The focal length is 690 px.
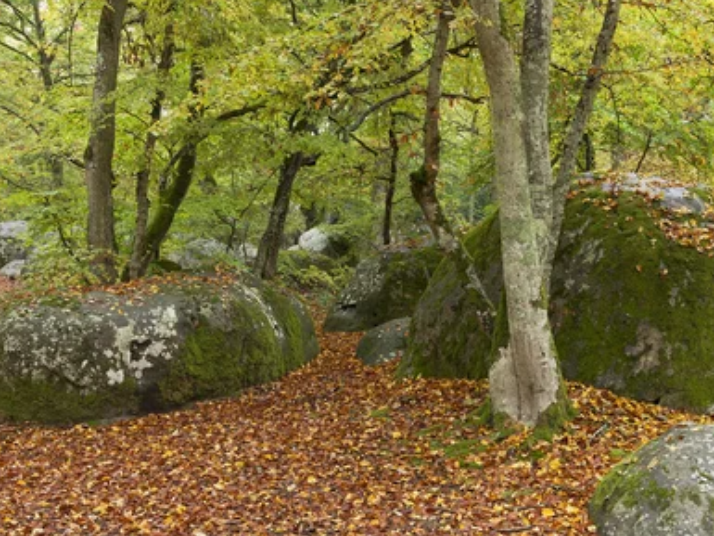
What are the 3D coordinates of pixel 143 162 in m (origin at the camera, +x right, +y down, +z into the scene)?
(-3.29, -1.64, 11.03)

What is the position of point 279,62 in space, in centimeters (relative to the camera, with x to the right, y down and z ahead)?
(-86, -229, 776)

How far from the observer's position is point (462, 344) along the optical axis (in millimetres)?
8636

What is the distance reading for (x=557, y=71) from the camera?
9108mm

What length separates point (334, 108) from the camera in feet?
36.4

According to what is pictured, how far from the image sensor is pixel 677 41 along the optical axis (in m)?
8.61

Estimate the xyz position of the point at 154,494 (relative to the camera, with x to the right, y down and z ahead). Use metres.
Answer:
(-1.81, 2.04, 6.45)

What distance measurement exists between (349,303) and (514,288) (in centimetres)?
778

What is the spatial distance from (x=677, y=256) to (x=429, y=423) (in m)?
3.34

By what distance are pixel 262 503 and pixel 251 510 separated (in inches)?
5.6

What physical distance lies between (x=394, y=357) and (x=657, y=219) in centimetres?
441

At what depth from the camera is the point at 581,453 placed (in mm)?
6089

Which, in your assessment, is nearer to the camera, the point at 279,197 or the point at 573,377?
the point at 573,377

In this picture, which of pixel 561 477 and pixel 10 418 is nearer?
pixel 561 477

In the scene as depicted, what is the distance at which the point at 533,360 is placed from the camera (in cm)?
643

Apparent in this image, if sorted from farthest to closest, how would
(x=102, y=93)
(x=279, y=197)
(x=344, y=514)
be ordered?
(x=279, y=197) > (x=102, y=93) > (x=344, y=514)

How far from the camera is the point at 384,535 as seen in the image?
5.23 metres

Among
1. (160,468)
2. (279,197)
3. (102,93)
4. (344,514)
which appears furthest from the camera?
(279,197)

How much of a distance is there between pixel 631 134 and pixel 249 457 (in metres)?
8.20

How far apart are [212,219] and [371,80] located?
5.42 m

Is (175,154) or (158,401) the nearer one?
(158,401)

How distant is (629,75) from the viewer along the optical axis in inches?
314

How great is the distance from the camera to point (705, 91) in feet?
30.4
